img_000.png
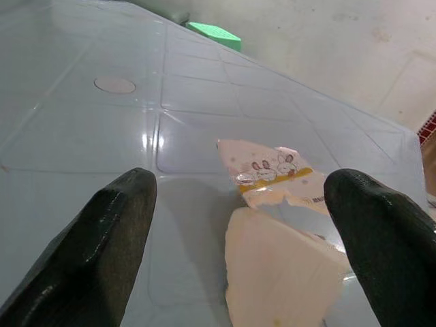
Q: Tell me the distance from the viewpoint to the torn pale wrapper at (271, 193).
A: It's about 7.4 inches away.
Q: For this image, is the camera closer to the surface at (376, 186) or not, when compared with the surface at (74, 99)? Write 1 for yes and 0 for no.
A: 1
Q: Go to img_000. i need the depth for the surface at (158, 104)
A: 12.7 inches or so.
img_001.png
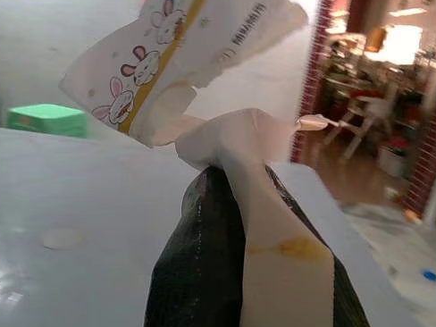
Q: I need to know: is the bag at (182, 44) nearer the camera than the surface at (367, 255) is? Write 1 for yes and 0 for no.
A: 1
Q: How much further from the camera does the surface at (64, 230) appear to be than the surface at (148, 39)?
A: About 11.6 inches.
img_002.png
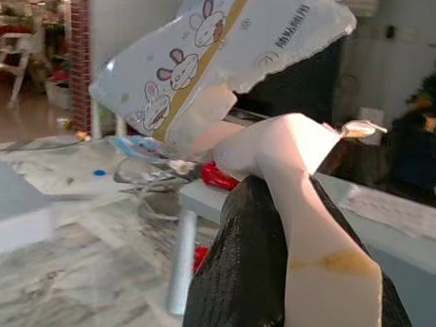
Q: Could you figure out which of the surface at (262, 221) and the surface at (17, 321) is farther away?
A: The surface at (17, 321).
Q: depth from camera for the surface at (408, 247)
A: 36.9 inches, roughly.
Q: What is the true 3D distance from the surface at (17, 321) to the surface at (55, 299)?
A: Just about 5.0 inches.
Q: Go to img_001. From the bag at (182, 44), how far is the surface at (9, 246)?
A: I'd say 14.0 inches.
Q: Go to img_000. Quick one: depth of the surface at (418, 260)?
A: Somewhere near 2.5 inches.
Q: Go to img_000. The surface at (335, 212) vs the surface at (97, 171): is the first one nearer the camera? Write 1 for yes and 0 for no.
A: 1
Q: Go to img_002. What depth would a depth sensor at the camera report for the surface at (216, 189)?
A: Roughly 44.9 inches from the viewpoint.
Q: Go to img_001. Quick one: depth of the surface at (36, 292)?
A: It's roughly 12.4 inches from the lens.
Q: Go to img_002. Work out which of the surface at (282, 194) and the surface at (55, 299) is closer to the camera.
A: The surface at (282, 194) sits closer.
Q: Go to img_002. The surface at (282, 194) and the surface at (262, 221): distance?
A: Around 0.2 inches, point to point.
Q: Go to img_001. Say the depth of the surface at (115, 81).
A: Around 5.1 inches.
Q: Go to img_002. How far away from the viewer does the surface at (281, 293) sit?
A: 2.5 inches or so.
